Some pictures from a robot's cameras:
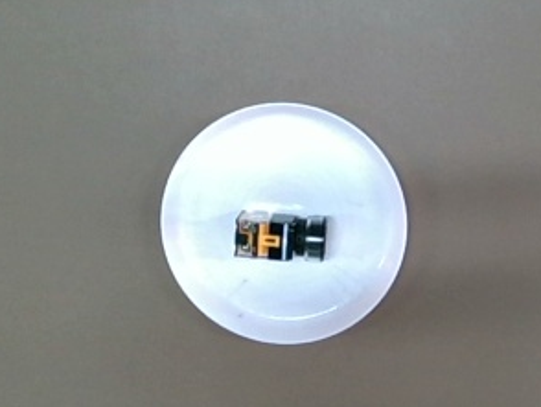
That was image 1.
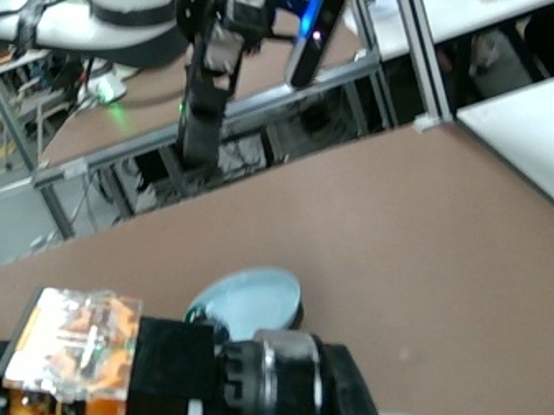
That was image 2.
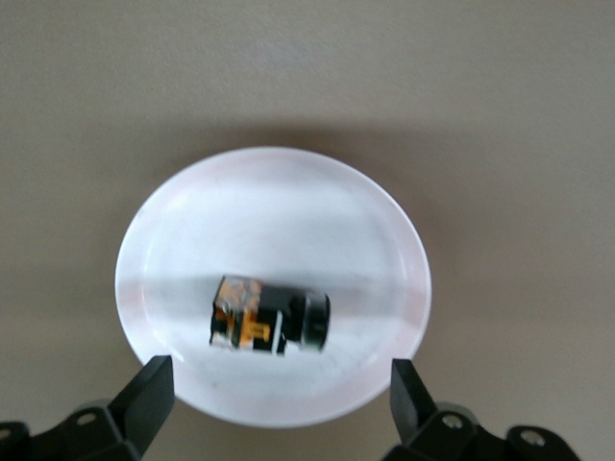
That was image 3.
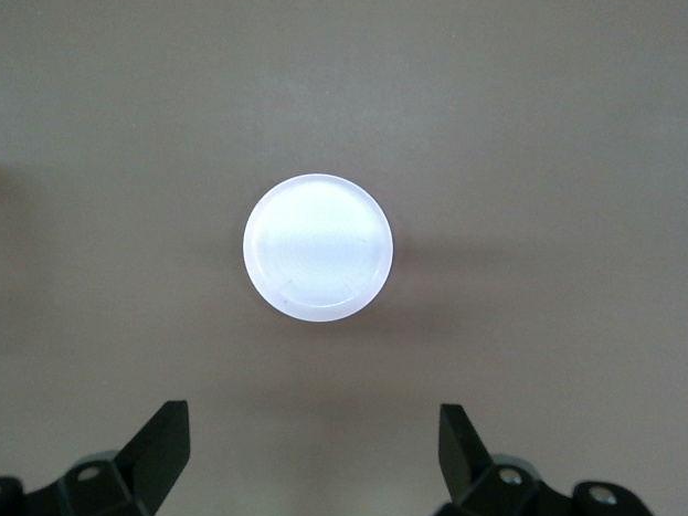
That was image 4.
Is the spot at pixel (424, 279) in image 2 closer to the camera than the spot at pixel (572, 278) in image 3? No
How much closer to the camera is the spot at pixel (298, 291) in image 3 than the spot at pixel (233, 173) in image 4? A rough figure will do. 294 millimeters
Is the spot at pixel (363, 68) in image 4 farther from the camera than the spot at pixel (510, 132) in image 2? No
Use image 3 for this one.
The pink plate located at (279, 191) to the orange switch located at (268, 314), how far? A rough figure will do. 70 millimeters
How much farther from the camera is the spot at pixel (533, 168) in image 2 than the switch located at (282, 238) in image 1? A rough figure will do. 571 millimeters
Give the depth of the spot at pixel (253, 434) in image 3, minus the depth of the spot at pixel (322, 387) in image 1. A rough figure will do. -299 millimeters
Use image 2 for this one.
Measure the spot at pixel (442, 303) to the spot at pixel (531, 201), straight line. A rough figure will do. 261 millimeters
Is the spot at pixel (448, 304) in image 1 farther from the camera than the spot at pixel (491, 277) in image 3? Yes
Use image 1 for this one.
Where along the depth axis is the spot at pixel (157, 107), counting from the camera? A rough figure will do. 554 millimeters
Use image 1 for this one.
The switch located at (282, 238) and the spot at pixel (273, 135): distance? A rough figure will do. 80 millimeters
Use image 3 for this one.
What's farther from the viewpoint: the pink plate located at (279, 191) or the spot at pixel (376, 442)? The spot at pixel (376, 442)
